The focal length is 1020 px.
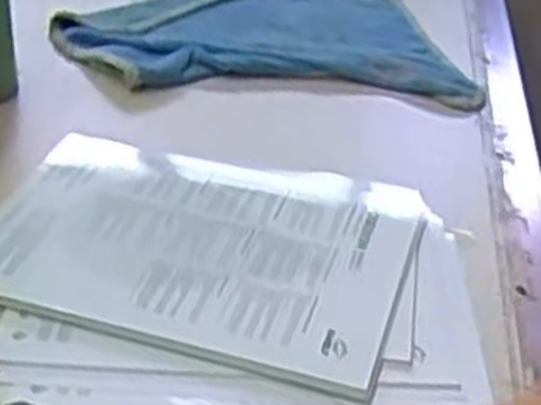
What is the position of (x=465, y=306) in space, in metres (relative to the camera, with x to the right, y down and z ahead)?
(0.129, 0.069, 0.676)

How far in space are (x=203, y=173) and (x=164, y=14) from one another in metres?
0.20

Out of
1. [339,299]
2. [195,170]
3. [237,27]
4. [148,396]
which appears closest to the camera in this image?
[148,396]

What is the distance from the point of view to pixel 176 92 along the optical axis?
3.014 feet

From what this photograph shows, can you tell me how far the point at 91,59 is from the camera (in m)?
0.92

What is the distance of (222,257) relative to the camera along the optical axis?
703 mm

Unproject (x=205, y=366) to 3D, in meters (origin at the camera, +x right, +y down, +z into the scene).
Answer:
(-0.039, 0.099, 0.619)

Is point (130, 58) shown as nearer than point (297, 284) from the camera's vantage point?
No

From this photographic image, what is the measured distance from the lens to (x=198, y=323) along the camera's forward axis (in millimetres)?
640

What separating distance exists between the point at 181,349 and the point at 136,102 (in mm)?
333

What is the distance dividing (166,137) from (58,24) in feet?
0.54

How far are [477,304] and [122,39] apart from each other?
1.444ft

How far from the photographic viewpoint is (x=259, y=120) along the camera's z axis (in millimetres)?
927

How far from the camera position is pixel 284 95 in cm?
93.9

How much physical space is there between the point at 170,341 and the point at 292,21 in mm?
481

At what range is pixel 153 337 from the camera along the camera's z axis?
0.63m

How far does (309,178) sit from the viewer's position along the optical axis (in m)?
0.85

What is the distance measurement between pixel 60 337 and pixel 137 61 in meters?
0.34

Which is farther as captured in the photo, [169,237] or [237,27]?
[237,27]

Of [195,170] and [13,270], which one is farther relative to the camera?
[195,170]

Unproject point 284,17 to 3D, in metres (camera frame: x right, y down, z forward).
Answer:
(0.014, -0.185, 1.025)

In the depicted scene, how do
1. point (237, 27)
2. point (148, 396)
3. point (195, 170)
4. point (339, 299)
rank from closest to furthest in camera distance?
point (148, 396) → point (339, 299) → point (195, 170) → point (237, 27)

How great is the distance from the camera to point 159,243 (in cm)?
70.6
